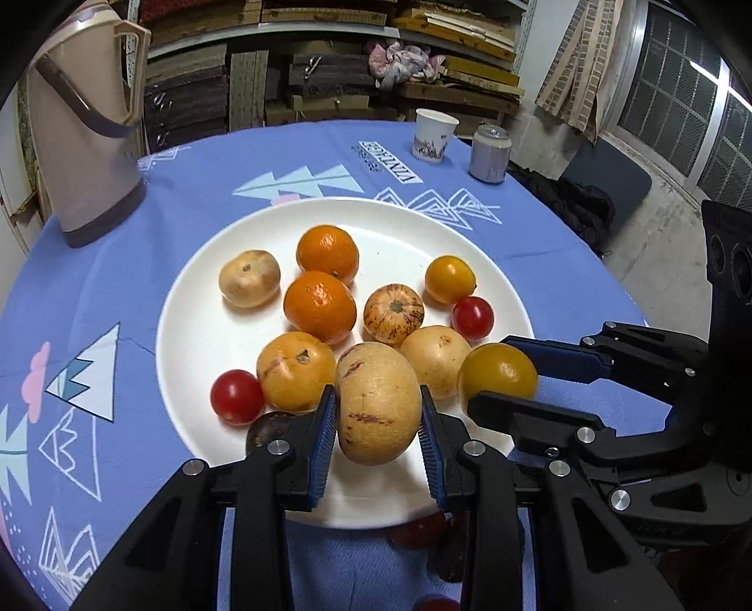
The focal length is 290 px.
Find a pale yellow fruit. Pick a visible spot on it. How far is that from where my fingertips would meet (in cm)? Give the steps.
Where the fingertips would meet: at (377, 395), depth ≈ 13.1 cm
Pale yellow fruit: at (377, 382), depth ≈ 10.2 cm
Forward = object depth - fingertip depth = 10.2 - 13.1 = -2.9 cm
Right of the fingertips ≈ 0.0 cm
Down from the fingertips ≈ -1.2 cm
Total distance = sqrt(forward^2 + right^2 + down^2) = sqrt((-2.9)^2 + 0.0^2 + (-1.2)^2) = 3.1 cm
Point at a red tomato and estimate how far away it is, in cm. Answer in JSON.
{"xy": [236, 395], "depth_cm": 13.2}
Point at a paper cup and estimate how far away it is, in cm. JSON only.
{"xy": [434, 128], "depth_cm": 37.9}
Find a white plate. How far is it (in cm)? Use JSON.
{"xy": [202, 340], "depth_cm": 16.8}
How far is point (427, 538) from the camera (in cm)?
11.4
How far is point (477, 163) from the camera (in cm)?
40.0
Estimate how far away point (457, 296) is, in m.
0.206
